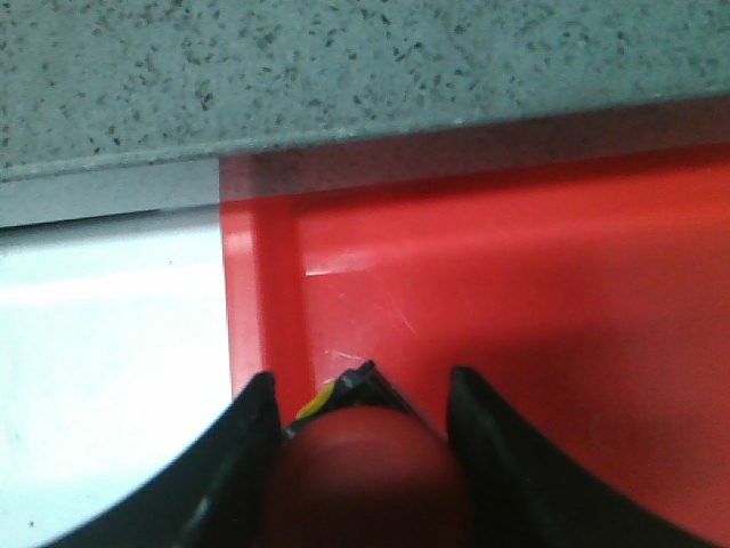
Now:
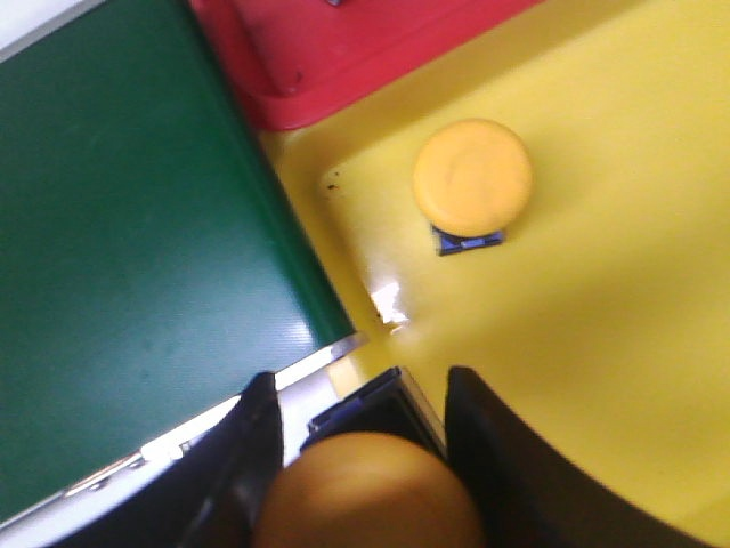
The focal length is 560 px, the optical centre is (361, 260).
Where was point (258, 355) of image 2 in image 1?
out of view
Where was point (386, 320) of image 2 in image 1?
out of view
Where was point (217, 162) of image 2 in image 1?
out of view
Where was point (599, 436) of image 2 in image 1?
out of view
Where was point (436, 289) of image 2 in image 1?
out of view
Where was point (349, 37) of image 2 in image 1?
out of view
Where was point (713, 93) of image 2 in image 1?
out of view
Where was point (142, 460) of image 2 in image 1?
out of view
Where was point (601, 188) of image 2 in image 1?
out of view
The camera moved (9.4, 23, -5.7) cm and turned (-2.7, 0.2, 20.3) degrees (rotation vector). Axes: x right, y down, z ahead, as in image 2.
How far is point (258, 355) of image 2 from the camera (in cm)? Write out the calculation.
Same point in image 1: out of view, so can't triangulate
Estimated depth ≈ 18.7 cm
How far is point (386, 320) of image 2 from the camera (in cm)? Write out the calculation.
Same point in image 1: out of view, so can't triangulate
Estimated depth ≈ 24.9 cm
